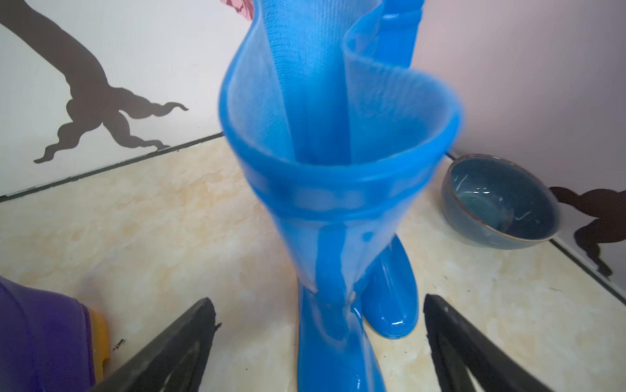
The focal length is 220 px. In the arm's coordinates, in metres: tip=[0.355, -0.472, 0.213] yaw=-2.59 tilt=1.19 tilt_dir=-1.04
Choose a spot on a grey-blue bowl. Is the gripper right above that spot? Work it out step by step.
Grey-blue bowl: at (501, 200)
Spot straight below the gripper: (308, 361)
Gap right in the image: about 0.311 m
Gap up in the image: about 0.198 m
Image right, in the arm's axes = (cos(yaw), sin(yaw)) = (cos(-2.59), sin(-2.59)) = (-0.852, -0.524)
Image up, in the arm's axes = (-sin(yaw), cos(yaw)) = (0.524, -0.852)
Move = gap right * image right + gap up * image up = 0.311 * (-0.852, -0.524) + 0.198 * (0.524, -0.852) = (-0.161, -0.332) m
Goal = tip + move = (0.355, -0.472) + (-0.161, -0.332) = (0.194, -0.804) m
Distance to move = sqrt((-0.161)^2 + (-0.332)^2) = 0.369 m
Lined up (within 0.02 m)? 0.369 >= 0.02, so no
